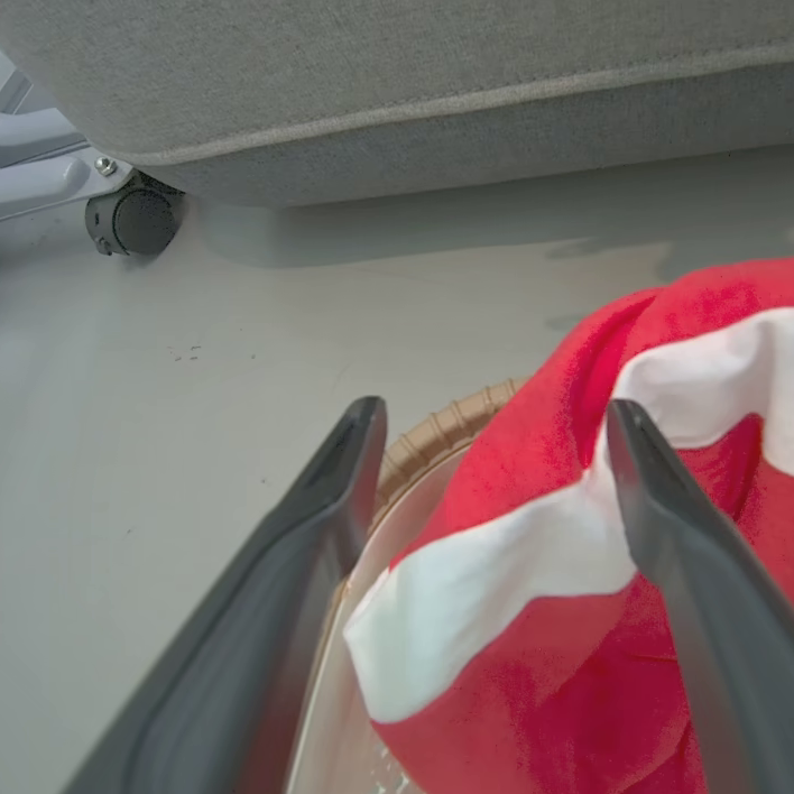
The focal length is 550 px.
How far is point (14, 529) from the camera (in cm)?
36.9
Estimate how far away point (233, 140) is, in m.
0.28
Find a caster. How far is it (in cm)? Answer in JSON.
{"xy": [134, 222], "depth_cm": 43.0}
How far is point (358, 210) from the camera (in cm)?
43.5
